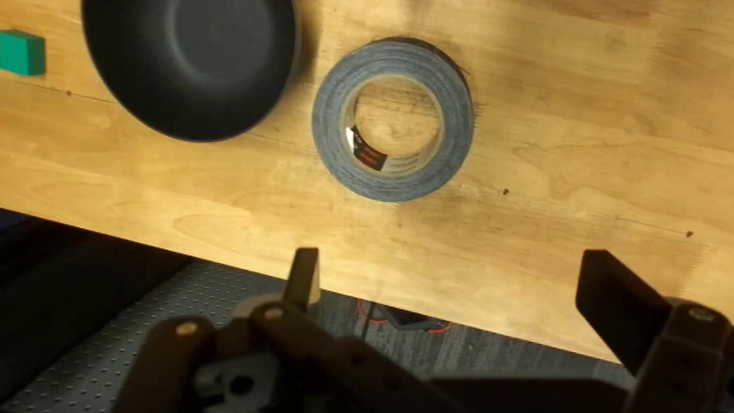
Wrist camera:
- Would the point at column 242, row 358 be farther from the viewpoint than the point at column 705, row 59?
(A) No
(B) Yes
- (A)
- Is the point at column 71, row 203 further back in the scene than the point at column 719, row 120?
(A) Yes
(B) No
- (A)
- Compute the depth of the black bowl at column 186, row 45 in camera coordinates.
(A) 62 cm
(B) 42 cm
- (B)
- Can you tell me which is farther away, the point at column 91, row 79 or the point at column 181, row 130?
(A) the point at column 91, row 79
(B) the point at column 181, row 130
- (A)
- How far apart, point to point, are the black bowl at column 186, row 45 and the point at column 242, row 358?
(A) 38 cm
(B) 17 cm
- (A)
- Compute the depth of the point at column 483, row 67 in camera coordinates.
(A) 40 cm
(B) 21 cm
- (A)
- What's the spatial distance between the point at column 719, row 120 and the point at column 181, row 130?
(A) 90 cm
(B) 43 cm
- (B)
